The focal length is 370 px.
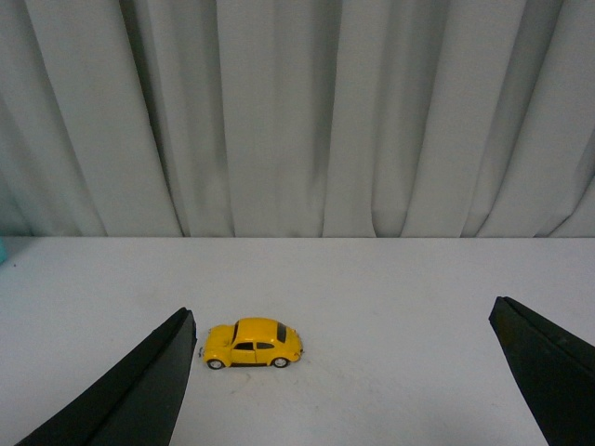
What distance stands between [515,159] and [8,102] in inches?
27.71

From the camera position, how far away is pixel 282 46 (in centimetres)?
44.7

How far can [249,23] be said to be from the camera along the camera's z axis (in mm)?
427

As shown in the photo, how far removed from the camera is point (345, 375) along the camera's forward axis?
39.3cm

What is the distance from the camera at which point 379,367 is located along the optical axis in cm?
40.1

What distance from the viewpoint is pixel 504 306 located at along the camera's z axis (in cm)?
9.3

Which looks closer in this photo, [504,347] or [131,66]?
[504,347]

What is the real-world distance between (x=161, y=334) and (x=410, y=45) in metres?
0.47

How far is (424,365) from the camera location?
0.40 meters

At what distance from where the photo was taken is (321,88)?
1.589ft

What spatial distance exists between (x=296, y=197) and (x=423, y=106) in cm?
22.2

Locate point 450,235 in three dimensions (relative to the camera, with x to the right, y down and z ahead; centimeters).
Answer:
(25.1, 1.3, 60.8)

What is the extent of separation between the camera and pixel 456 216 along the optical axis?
0.58 m

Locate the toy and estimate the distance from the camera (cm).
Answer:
(253, 343), 39.0 cm

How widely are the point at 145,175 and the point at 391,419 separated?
46.4cm

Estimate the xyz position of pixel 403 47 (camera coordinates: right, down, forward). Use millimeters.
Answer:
(131, -221, 453)

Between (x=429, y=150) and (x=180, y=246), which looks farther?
(x=180, y=246)
